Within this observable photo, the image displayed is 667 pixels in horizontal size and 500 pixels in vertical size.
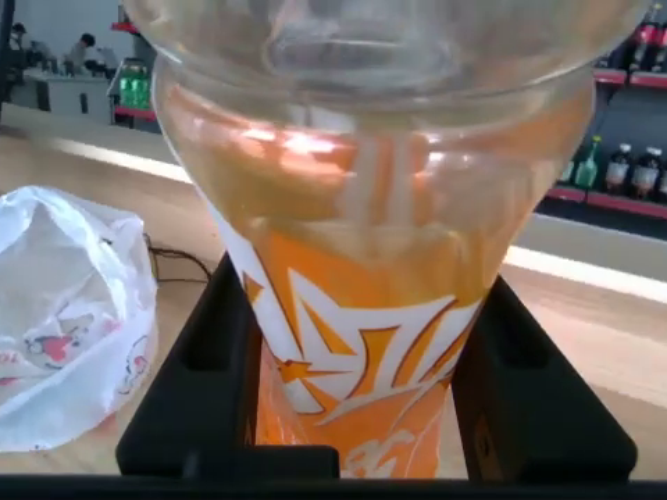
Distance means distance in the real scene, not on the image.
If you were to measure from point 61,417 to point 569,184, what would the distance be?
1817mm

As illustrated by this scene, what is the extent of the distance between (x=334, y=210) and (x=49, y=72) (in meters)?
4.322

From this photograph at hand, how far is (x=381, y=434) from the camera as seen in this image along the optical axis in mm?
99

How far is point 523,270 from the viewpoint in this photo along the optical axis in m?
0.500

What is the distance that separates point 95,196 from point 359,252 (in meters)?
0.797

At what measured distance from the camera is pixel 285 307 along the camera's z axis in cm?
7.8

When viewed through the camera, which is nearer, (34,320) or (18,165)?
(34,320)

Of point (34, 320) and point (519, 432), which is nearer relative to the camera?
point (519, 432)

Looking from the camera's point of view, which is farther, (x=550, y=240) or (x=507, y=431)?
(x=550, y=240)

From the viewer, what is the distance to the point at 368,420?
95mm

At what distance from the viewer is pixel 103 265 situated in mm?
484

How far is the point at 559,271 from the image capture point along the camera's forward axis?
0.417m

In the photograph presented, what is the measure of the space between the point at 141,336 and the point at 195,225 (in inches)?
11.54

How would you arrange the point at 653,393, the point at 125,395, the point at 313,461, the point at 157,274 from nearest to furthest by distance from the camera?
1. the point at 313,461
2. the point at 125,395
3. the point at 653,393
4. the point at 157,274

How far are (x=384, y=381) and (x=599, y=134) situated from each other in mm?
2072

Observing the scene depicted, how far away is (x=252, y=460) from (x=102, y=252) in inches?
18.94

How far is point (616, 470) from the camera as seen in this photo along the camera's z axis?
2.56 inches

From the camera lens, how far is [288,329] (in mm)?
81

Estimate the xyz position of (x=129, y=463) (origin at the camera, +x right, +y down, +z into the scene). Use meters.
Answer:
(-0.029, 0.031, 0.064)

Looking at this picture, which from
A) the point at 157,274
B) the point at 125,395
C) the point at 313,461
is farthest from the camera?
the point at 157,274

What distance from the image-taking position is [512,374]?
0.077m

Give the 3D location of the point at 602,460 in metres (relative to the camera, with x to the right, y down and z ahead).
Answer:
(0.038, 0.029, 0.065)

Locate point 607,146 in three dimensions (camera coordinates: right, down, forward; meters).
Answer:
(1.066, -0.403, 1.808)
